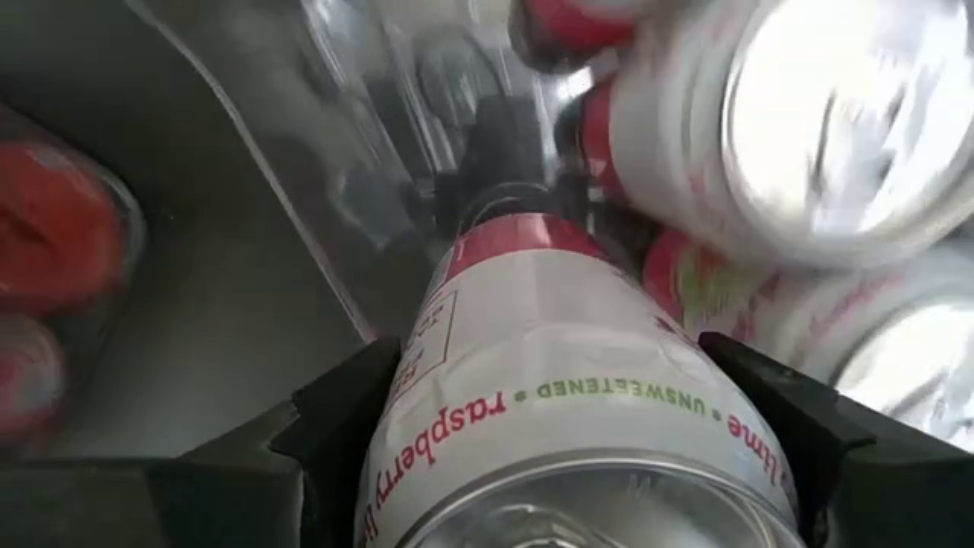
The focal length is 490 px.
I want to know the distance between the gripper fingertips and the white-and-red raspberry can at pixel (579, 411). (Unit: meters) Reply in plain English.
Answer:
Straight-line range from the fingertips to the white-and-red raspberry can at pixel (579, 411): 0.051 metres.
